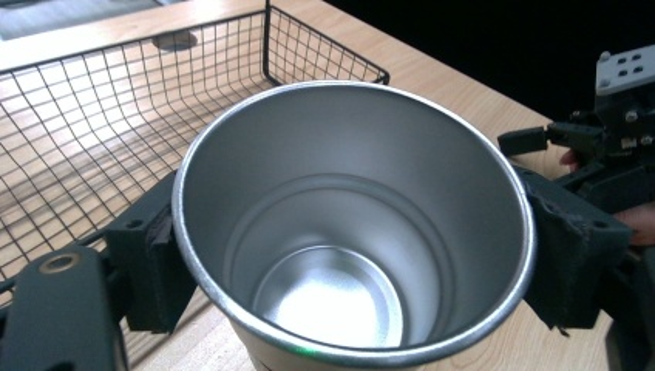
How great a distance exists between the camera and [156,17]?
0.425 m

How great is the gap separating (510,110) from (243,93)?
31.3 cm

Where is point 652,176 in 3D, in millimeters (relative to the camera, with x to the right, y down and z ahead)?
(211, -6, 217)

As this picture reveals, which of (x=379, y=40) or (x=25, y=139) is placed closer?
(x=25, y=139)

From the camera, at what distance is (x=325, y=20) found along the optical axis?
1.592ft

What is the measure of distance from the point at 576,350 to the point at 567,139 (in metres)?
0.176

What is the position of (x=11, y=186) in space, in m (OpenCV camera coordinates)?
(-0.226, 0.000, 0.238)

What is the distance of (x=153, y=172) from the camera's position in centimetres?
26.2

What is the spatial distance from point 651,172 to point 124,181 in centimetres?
36.7

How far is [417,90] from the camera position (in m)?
0.399

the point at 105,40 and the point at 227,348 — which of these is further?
the point at 105,40

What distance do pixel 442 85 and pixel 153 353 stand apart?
1.304 ft

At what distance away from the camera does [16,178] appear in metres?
0.243

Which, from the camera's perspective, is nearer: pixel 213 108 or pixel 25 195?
pixel 25 195

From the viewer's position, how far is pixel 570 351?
219mm

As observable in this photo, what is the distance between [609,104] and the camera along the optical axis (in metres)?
0.217

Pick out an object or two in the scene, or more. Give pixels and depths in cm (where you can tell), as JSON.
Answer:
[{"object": "basket", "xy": [101, 116], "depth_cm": 29.5}, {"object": "cup", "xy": [352, 224]}]

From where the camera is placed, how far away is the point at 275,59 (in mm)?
391
